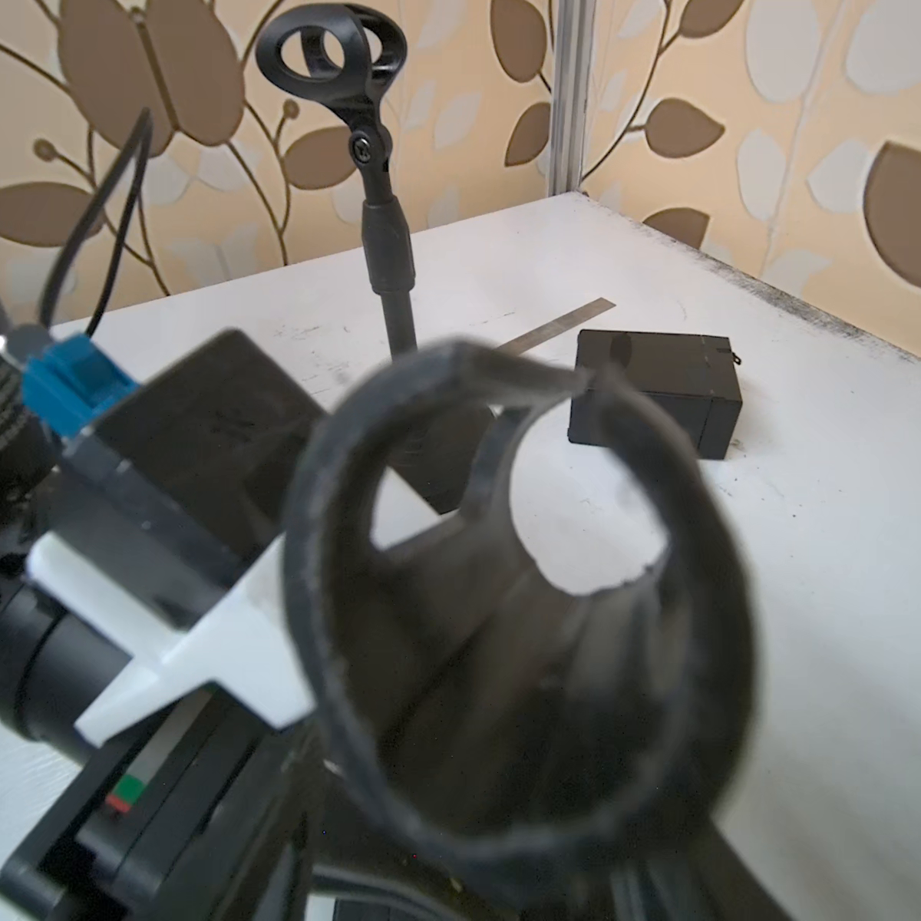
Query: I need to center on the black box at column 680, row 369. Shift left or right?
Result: Right.
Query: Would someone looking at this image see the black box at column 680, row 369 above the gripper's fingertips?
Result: Yes.
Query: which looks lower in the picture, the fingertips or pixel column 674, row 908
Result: Pixel column 674, row 908.
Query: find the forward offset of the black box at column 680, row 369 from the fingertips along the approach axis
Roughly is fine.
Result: 0.26 m.
